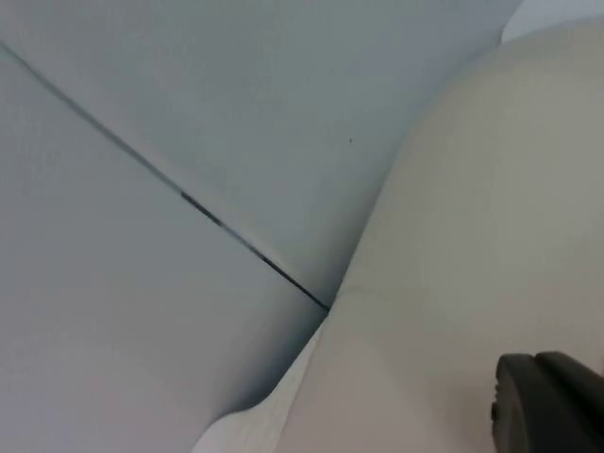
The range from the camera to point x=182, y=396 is 44.8 cm.
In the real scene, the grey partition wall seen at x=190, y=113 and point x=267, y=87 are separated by 5.9 cm, point to point.
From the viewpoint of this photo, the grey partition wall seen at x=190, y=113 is 34.5 cm away.
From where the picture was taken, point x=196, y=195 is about 37.4 cm away.
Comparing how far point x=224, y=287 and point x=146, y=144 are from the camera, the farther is point x=224, y=287.
